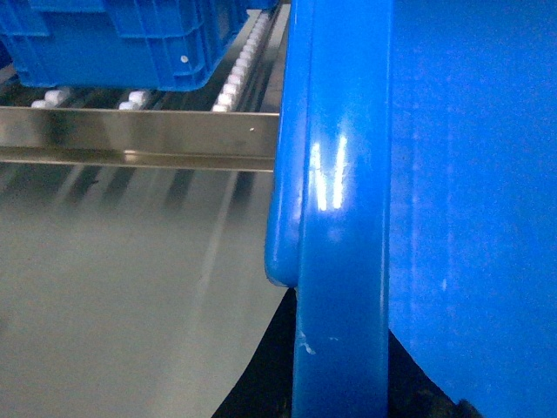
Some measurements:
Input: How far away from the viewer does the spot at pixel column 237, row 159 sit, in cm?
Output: 56.4
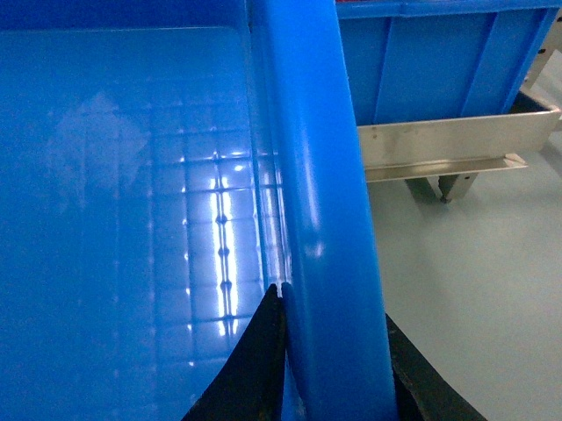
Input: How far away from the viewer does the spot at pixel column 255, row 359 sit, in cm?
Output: 6.7
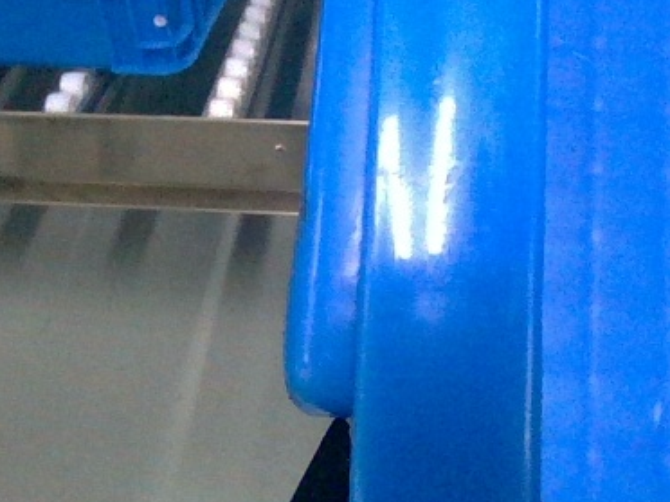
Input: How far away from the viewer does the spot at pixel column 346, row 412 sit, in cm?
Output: 6.6
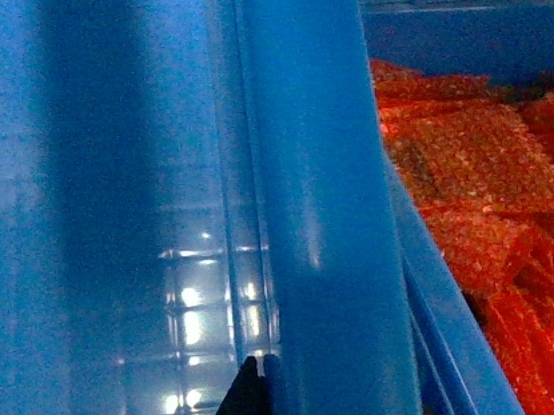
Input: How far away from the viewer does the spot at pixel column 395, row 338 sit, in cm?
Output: 6.5
